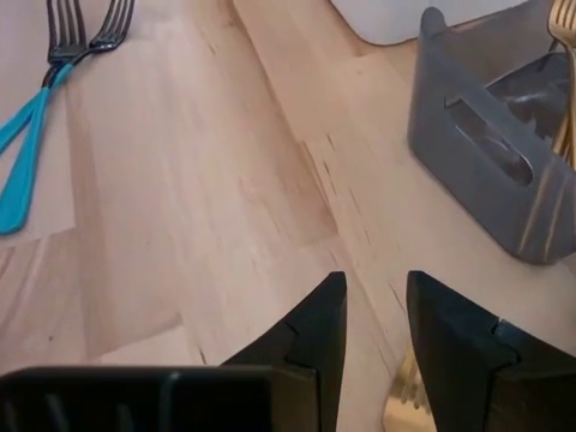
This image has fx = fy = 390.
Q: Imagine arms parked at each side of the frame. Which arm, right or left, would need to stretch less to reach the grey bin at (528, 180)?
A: right
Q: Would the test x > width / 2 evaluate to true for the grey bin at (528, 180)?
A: yes
